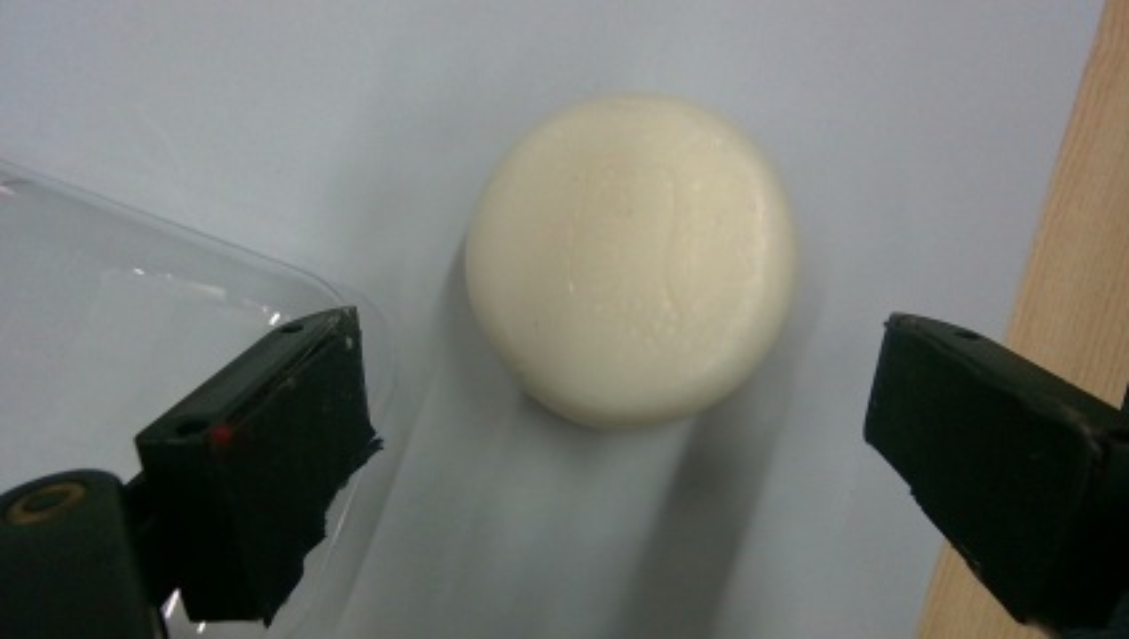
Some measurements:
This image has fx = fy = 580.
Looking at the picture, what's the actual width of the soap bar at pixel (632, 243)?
61 mm wide.
